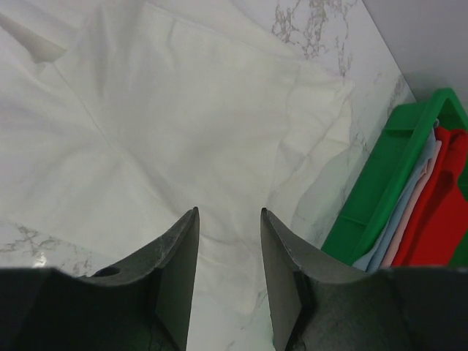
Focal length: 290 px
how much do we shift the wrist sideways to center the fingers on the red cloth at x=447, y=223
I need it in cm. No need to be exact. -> Just about 31 centimetres to the right.
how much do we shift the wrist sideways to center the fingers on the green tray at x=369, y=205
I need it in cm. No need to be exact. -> Just about 16 centimetres to the right.
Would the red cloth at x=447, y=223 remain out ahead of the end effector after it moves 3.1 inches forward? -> yes
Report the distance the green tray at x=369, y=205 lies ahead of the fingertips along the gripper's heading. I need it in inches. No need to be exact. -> 4 inches from the fingertips.
